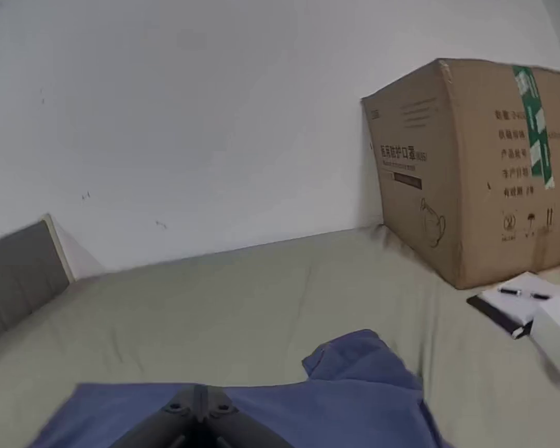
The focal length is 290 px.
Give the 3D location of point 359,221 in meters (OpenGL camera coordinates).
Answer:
(0.328, 0.017, -1.213)

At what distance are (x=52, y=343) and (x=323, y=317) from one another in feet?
2.44

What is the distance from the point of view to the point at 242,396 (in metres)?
0.40

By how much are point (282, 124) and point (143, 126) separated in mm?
561

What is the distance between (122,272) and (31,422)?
3.046 ft

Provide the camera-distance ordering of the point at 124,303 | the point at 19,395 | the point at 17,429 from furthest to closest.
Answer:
the point at 124,303
the point at 19,395
the point at 17,429

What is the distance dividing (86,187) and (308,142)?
98.9 cm

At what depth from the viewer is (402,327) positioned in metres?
0.53

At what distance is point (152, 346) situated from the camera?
569 mm

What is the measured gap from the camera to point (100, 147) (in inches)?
43.53

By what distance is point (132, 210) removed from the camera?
1177mm

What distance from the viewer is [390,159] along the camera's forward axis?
0.98 meters

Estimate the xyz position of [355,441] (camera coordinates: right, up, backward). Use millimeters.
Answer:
(113, -258, -297)

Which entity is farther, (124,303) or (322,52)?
(322,52)

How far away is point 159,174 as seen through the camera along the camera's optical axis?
114.6 cm

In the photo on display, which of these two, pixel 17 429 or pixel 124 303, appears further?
pixel 124 303

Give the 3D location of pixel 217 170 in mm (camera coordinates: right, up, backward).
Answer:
(-243, 215, -1153)

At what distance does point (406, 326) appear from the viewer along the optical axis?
0.53 m

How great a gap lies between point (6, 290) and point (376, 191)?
154.7cm

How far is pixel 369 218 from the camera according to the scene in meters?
1.21

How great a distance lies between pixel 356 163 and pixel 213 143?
1.858ft

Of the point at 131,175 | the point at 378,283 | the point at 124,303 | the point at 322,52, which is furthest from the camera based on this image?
the point at 131,175

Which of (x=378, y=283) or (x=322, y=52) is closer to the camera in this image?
(x=378, y=283)
